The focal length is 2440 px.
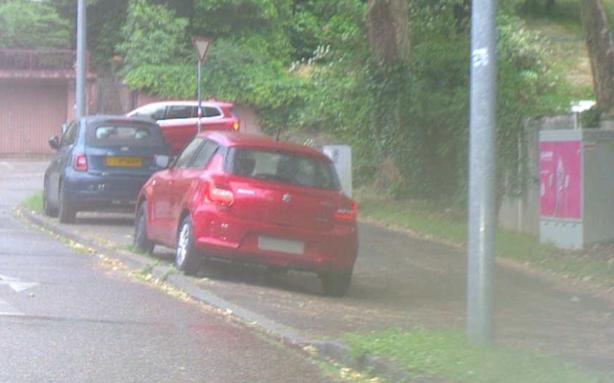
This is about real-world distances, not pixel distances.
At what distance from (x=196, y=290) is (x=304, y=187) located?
6.39 feet

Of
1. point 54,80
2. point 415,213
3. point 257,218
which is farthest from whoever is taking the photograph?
point 54,80

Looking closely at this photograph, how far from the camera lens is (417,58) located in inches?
1576

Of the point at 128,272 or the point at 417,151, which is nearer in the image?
the point at 128,272

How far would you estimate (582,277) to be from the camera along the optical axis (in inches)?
1110

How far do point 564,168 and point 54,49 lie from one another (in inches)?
1582

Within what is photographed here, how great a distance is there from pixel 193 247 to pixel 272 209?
0.99 meters

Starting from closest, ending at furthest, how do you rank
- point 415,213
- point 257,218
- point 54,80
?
1. point 257,218
2. point 415,213
3. point 54,80

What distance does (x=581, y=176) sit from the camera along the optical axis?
108 feet

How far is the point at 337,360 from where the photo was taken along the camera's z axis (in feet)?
53.7

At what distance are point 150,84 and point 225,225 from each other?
46.7m

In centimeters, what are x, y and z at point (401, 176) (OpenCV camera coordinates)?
(155, -24, 4009)

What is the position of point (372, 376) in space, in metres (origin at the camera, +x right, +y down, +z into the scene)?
(0.41, 1.14, 15.22)

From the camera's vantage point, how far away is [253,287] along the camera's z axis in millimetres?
24181

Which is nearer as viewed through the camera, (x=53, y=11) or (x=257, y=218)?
(x=257, y=218)

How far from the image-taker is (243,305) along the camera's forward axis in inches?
828

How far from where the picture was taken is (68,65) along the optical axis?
72.1 m

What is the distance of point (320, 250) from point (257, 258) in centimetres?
62

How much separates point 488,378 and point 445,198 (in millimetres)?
26092

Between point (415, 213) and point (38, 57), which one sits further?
point (38, 57)

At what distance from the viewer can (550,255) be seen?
30896mm

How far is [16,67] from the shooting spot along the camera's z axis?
7221 centimetres

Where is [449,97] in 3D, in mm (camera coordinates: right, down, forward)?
(2354, -1540, 40424)
